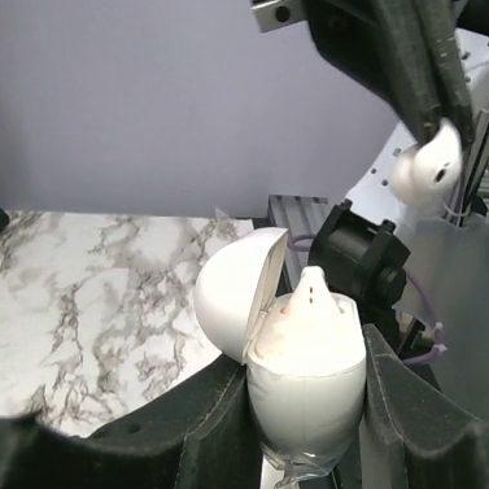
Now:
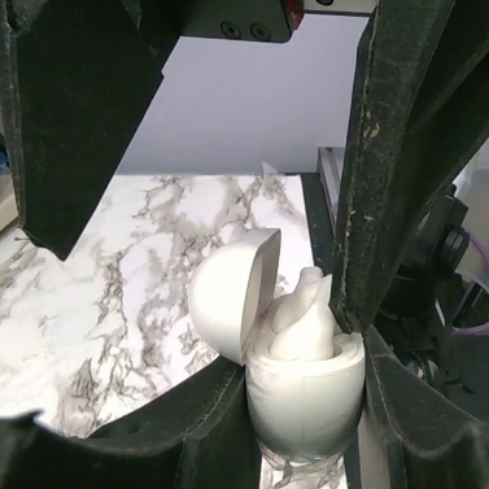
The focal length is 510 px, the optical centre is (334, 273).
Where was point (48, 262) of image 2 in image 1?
[0, 292]
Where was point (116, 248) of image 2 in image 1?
[71, 280]
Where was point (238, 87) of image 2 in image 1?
[196, 136]
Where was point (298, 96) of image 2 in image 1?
[253, 147]
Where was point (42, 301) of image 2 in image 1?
out of view
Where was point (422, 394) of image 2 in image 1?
on the gripper
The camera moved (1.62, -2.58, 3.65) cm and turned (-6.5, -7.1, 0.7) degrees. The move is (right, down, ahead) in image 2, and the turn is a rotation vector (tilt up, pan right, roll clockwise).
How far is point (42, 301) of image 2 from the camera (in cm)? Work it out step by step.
In image 1: out of view, so can't triangulate
Depth by eye ≈ 47.9 cm
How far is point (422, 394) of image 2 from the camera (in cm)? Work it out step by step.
In image 1: it moves with the camera, so can't triangulate
Depth by eye ≈ 9.2 cm
